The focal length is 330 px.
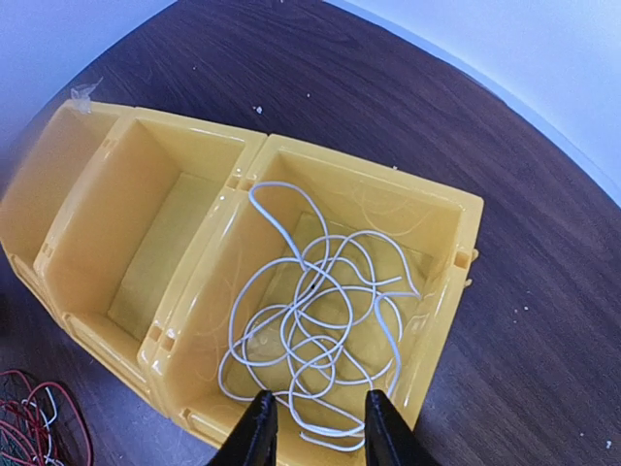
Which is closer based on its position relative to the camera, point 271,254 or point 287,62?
point 271,254

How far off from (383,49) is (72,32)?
20.59 inches

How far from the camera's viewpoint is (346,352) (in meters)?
0.197

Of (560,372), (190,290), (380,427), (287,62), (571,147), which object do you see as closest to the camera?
(380,427)

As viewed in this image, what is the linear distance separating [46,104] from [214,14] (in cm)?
32.5

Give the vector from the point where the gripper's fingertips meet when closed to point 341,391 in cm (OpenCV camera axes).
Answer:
(1.5, 4.7, 9.8)

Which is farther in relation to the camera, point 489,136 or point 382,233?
point 489,136

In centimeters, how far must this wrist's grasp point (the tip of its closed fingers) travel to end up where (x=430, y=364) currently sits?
5.6

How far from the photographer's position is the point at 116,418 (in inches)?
7.93

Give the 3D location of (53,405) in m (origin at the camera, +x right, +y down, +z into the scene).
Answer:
(-0.240, 0.160, 0.206)

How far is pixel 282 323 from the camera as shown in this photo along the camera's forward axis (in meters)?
0.205

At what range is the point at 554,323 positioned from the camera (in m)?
0.185

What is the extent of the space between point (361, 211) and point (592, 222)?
203 millimetres

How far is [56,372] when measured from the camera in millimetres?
222

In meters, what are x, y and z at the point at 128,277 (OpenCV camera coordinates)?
(-0.155, 0.038, 0.242)

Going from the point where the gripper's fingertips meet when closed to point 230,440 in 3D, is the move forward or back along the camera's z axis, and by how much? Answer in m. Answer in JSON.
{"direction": "back", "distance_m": 0.027}

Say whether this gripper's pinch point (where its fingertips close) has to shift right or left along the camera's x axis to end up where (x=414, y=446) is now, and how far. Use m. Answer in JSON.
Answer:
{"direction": "right", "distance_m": 0.021}

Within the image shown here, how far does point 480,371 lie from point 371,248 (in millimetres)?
113

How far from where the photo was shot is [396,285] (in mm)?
211

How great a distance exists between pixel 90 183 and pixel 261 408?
195 mm

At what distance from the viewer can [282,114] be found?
0.286m

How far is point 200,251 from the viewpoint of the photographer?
156mm

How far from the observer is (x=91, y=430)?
0.199 meters

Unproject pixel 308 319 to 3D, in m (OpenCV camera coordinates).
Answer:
(-0.005, 0.058, 0.211)

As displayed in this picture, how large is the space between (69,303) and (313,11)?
407mm

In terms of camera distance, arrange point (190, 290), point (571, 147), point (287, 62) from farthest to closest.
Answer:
point (287, 62)
point (571, 147)
point (190, 290)
